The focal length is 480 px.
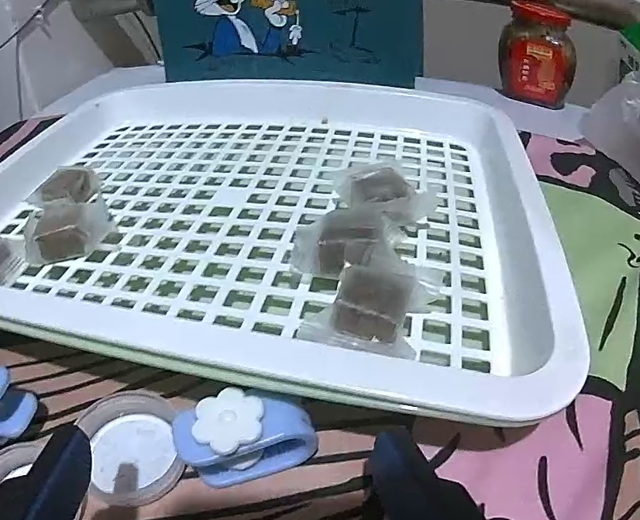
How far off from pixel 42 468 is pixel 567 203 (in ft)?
0.989

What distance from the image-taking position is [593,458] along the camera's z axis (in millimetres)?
141

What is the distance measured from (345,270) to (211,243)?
72 mm

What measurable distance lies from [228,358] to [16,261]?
0.458 feet

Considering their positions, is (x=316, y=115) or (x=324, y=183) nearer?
(x=324, y=183)

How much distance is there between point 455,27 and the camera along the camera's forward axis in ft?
4.472

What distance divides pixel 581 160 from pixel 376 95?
16.2 cm

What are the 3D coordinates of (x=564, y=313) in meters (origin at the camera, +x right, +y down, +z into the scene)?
(0.086, 0.016, 0.151)

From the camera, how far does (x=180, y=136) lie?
12.88 inches

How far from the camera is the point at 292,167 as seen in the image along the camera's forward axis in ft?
0.915

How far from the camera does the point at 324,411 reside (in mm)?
160

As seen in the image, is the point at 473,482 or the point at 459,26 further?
the point at 459,26

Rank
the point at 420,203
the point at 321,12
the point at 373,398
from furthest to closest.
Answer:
the point at 321,12 → the point at 420,203 → the point at 373,398

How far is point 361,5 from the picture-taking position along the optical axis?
1.283ft

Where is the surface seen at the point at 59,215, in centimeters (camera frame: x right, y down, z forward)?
(-12.5, -2.4, 20.7)

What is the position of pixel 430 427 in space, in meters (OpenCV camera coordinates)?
(0.040, 0.057, 0.156)

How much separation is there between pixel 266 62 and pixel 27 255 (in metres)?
0.319

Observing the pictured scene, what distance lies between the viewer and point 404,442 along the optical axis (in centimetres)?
10.5

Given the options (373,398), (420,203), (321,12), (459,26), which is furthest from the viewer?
(459,26)

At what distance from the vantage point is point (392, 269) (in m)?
0.175

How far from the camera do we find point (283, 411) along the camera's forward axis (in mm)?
136

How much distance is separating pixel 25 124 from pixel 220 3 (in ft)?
0.756

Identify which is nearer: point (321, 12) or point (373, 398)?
point (373, 398)
